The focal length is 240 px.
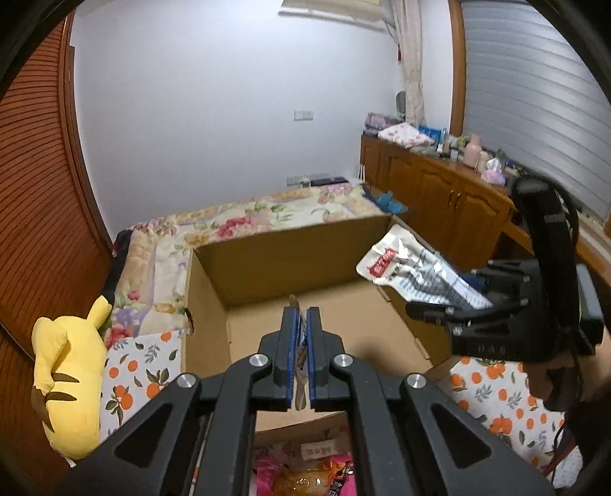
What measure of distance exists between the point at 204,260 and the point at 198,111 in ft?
5.653

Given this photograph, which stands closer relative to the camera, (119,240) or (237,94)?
(119,240)

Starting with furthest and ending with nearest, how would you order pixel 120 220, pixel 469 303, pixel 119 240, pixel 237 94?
1. pixel 120 220
2. pixel 237 94
3. pixel 119 240
4. pixel 469 303

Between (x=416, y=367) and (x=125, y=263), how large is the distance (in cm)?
95.2

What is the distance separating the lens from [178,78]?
47.35 inches

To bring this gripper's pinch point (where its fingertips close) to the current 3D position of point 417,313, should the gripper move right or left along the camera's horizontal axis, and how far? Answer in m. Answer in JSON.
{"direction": "right", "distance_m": 0.100}

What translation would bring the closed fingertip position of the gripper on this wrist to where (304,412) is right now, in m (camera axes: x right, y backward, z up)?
(0.000, -0.098, -0.150)

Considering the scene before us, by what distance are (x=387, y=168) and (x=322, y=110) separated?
30.19 inches

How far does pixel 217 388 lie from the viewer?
67 millimetres

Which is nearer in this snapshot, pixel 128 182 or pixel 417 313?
pixel 417 313

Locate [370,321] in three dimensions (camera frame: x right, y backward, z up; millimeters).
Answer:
(102, -338, -103)

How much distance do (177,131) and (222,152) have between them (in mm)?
428

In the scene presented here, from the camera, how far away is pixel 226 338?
300mm

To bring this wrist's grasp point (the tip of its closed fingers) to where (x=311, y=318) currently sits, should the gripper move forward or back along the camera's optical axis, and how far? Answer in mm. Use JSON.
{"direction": "back", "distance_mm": 20}

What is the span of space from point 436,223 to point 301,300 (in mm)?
1471

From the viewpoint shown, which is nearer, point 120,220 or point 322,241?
point 322,241

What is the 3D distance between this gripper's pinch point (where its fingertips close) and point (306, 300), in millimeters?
246

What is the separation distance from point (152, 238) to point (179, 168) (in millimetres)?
1001

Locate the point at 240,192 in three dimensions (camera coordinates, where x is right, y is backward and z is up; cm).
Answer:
(-56.6, -197.9, 54.1)

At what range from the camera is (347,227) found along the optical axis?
0.343 m

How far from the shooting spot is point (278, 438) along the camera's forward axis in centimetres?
15.9

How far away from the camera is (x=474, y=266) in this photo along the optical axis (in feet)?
3.950

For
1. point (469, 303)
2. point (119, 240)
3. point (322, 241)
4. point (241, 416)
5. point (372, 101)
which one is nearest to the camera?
point (241, 416)

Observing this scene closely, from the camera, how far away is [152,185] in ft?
5.318

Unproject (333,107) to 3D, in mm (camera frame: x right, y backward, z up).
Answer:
(265, -1787, 1296)

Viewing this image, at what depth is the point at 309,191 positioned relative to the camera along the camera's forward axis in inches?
55.26

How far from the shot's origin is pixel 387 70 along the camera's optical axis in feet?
5.428
